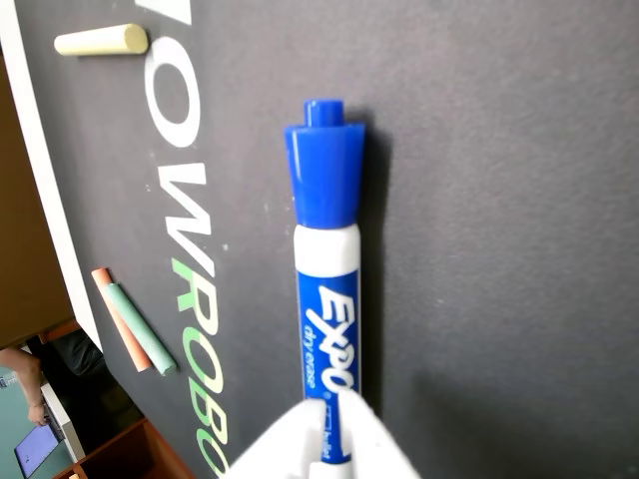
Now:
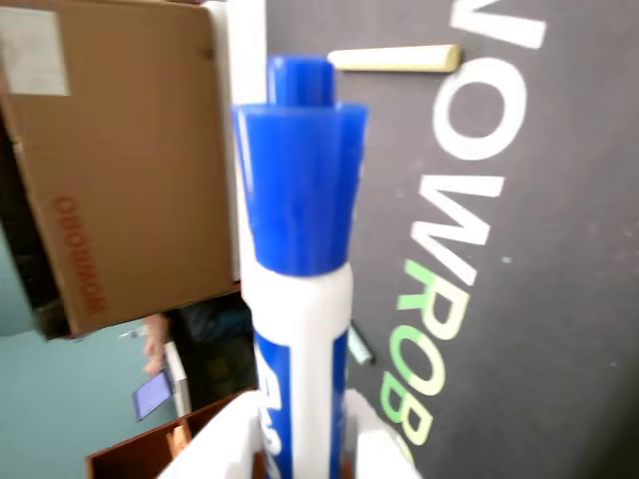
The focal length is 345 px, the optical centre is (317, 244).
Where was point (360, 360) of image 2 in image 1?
[164, 370]
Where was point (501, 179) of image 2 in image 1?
[203, 165]
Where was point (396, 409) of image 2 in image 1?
[204, 412]
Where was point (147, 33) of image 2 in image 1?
out of view
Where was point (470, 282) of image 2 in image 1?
[213, 274]
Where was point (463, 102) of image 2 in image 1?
[162, 85]
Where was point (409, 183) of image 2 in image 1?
[151, 175]
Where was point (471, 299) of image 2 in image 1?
[217, 291]
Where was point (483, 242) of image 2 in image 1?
[210, 232]
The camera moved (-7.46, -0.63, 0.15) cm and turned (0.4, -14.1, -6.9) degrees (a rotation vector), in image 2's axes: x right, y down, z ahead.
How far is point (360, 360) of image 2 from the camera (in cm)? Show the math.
In image 1: (164, 370)
Lens distortion: small
With the camera's turn undone = (164, 370) rotated by (-0.4, 14.1, 6.9) degrees = (244, 350)
Parallax in x = 244 − 360 = -116 px
Pixels from centre = 244 − 317 = -73 px
Depth = (focal length × move right − pixels from centre × move ahead) ÷ parallax = (345 × (-7.46) − (-73) × 0.15) ÷ (-116) = (-2573.7 − (-10.95)) ÷ (-116) = -2562.75 ÷ (-116) = 22.1 cm
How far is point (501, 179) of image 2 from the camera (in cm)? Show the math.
In image 1: (203, 165)
Lens distortion: small
With the camera's turn undone = (203, 165) rotated by (-0.4, 14.1, 6.9) degrees = (301, 163)
Parallax in x = 301 − 501 = -200 px
Pixels from centre = 301 − 317 = -16 px
Depth = (focal length × move right − pixels from centre × move ahead) ÷ parallax = (345 × (-7.46) − (-16) × 0.15) ÷ (-200) = (-2573.7 − (-2.4)) ÷ (-200) = -2571.3 ÷ (-200) = 12.9 cm
